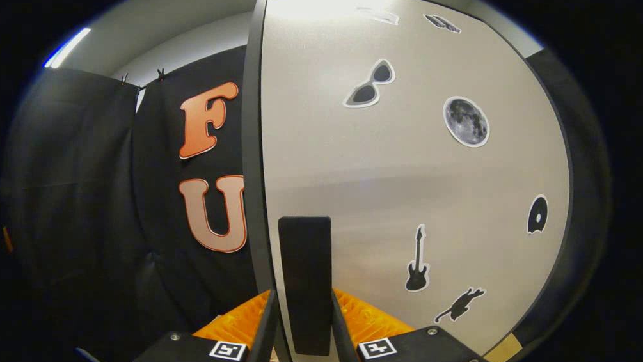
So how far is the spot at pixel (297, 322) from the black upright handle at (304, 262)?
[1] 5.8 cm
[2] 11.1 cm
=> 1
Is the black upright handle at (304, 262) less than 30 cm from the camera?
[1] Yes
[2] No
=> 1
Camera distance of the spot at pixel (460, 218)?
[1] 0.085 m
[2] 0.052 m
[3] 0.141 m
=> 3
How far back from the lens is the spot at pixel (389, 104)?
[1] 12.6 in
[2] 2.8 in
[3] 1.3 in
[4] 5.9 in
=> 4
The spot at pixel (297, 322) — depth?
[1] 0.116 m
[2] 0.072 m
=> 1
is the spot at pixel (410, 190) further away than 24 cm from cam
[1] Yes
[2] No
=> 2
